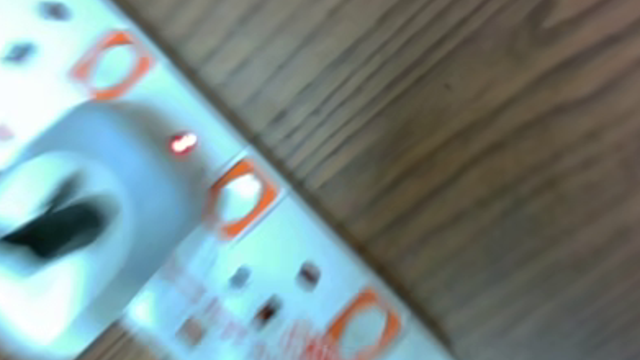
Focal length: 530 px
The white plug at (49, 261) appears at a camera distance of 11.3 cm.
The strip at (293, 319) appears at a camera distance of 15.7 cm.
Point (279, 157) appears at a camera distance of 17.8 cm.
